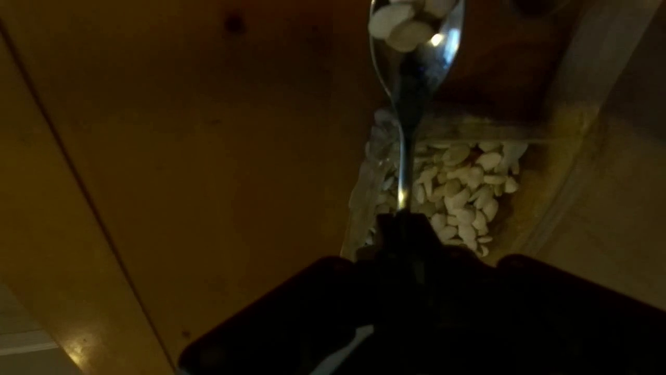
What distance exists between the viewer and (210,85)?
215 millimetres

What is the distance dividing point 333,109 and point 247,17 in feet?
0.24

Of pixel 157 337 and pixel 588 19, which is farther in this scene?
pixel 157 337

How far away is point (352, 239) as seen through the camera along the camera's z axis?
11.84 inches

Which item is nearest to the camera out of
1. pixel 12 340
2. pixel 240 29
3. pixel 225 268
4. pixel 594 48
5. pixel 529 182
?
pixel 240 29

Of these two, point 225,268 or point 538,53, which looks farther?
point 225,268

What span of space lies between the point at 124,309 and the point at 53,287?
0.06m

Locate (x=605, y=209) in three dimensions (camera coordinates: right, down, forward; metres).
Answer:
(0.161, 0.011, 0.227)

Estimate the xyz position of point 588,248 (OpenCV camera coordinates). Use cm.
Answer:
(16.2, 3.7, 24.4)

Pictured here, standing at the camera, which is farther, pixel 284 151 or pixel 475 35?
pixel 284 151

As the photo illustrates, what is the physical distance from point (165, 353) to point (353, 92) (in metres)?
0.33

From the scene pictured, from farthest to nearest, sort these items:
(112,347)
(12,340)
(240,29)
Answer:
(12,340), (112,347), (240,29)

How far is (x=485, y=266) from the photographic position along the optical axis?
0.418 ft

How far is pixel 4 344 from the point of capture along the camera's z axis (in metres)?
1.69

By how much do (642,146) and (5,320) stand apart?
212.2 cm

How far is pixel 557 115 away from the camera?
0.26m

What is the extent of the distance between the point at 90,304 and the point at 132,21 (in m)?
0.25

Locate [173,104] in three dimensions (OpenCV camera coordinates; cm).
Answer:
(-9.3, -4.9, 21.8)

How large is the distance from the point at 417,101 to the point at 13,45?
0.19 meters

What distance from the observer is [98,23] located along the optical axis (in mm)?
182

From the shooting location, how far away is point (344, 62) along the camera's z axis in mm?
223

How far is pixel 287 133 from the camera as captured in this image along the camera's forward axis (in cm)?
24.7

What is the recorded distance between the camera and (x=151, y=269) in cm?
30.5
